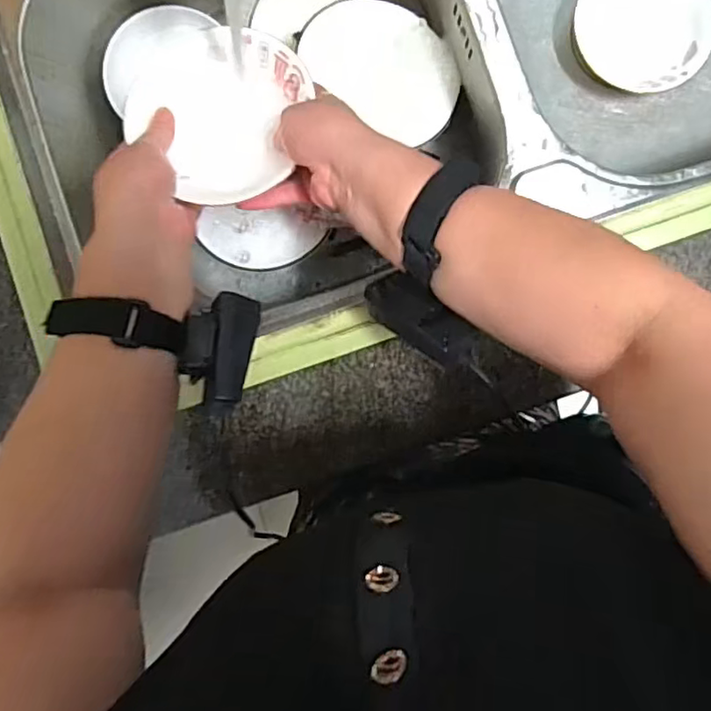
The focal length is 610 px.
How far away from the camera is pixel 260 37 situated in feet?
1.444

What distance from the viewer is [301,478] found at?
1.617 ft

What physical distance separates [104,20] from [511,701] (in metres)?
0.614

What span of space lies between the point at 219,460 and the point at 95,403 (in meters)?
0.165

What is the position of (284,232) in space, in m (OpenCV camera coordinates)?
(-0.064, -0.121, 0.575)

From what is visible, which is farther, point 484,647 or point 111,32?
point 111,32

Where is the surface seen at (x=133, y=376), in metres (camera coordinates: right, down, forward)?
(-0.119, 0.007, 0.358)

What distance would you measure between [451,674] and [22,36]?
1.804 ft

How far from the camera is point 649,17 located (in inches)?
21.56

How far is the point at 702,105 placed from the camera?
22.20 inches

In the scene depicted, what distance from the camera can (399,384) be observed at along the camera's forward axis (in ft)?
1.565

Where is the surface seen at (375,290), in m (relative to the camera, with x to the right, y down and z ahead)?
(0.014, -0.044, 0.387)

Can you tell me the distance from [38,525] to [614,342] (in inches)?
11.11

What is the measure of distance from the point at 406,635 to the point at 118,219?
0.279 metres

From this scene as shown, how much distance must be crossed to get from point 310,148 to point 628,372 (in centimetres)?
23.6

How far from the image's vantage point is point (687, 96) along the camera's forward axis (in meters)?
0.568

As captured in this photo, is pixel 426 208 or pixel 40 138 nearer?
pixel 426 208

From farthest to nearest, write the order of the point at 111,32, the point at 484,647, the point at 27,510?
the point at 111,32, the point at 27,510, the point at 484,647

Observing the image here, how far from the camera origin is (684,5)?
534 millimetres

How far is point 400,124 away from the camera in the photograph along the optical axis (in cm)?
54.4

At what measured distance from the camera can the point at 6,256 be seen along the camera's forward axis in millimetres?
491

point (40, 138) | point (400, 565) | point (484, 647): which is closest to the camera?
point (484, 647)

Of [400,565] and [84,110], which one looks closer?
[400,565]
